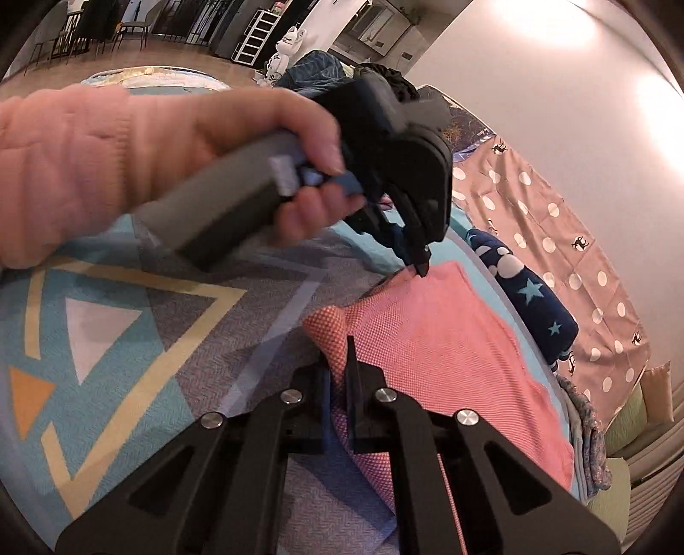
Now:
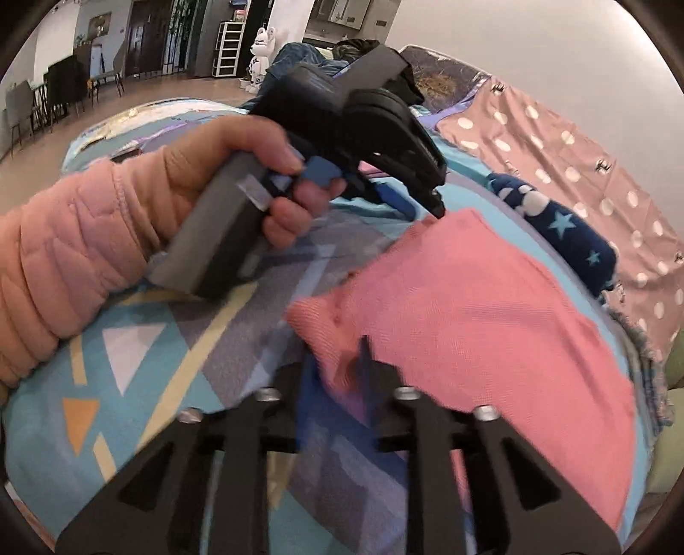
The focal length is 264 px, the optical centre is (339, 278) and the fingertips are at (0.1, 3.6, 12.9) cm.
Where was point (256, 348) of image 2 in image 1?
[237, 360]
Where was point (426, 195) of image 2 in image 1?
[420, 247]
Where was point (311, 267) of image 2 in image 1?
[299, 286]
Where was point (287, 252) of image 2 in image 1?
[276, 264]
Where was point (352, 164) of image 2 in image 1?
[378, 191]
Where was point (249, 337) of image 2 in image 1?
[230, 347]
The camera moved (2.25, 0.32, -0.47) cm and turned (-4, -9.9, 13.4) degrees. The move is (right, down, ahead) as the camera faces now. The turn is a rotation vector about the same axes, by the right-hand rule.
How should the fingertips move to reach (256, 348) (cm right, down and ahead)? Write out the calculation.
Same point in image 1: (237, 360)
Lens distortion: small
Corrected for the turn = (237, 360) rotated by (4, 9.9, -13.4) degrees = (306, 352)
Shift in x = 306 - 256 = 50 px
Pixels from centre = 306 - 339 = -33 px
Depth = (focal length · move right - pixels from centre · move ahead) / shift = (264 · 2.25 - (-33) · (-0.47)) / 50 = (594 - 15.51) / 50 = 578.49 / 50 = 11.6 cm
Right of the camera ≈ -3.9 cm
Down from the camera ≈ 3.3 cm
Offset = (right, down, depth) - fingertips = (-3.9, 3.3, 11.6) - (0.1, 3.6, 12.9) = (-4.0, -0.3, -1.3) cm
Between the fingers? maybe
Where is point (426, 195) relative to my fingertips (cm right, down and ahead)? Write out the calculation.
Same point in image 1: (420, 247)
Lens distortion: too large to triangulate
Depth by eye ≈ 18.2 cm
Right of the camera ≈ 6.5 cm
Down from the camera ≈ -6.1 cm
Offset = (right, down, depth) - fingertips = (6.5, -6.1, 18.2) - (0.1, 3.6, 12.9) = (6.4, -9.7, 5.3) cm
Between the fingers? no
